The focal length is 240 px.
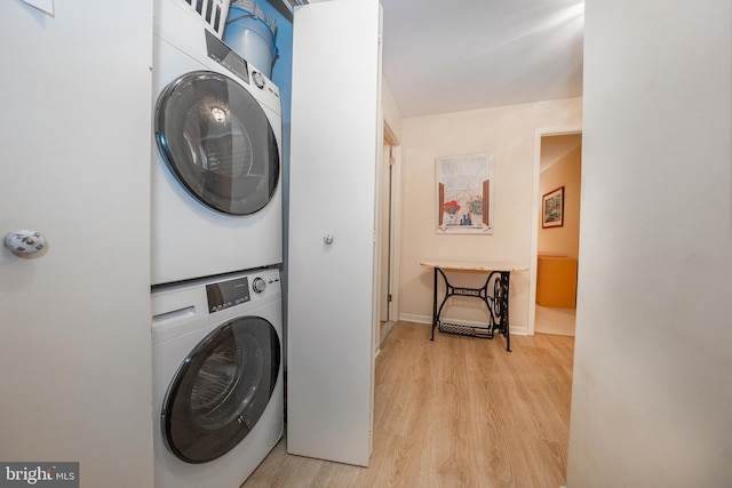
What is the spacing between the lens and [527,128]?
254 centimetres

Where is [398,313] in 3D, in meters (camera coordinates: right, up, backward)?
(0.40, -0.86, -2.97)

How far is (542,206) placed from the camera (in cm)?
502

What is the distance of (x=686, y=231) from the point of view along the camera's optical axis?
49cm

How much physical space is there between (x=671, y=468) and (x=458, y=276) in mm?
2314

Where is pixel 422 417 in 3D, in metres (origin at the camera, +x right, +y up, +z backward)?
(0.33, -1.02, -1.41)

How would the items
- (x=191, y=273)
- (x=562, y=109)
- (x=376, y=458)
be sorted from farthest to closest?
(x=562, y=109)
(x=376, y=458)
(x=191, y=273)

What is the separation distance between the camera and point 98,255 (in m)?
0.51

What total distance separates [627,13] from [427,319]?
2710 mm

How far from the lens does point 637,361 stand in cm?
61

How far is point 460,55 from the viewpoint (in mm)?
1869

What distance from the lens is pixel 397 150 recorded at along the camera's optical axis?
9.10 feet

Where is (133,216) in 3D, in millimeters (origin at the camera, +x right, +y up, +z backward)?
(-551, 65, -566)

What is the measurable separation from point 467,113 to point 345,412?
301cm

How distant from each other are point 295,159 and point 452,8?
139cm

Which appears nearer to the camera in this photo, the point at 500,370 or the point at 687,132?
the point at 687,132

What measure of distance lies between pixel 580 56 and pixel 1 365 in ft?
10.3

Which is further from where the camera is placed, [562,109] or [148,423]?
[562,109]

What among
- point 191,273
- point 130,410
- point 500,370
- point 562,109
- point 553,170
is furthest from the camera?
point 553,170

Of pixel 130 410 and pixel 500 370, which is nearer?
pixel 130 410

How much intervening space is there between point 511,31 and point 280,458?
2.86m

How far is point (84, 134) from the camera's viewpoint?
479mm

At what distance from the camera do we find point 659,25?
57cm
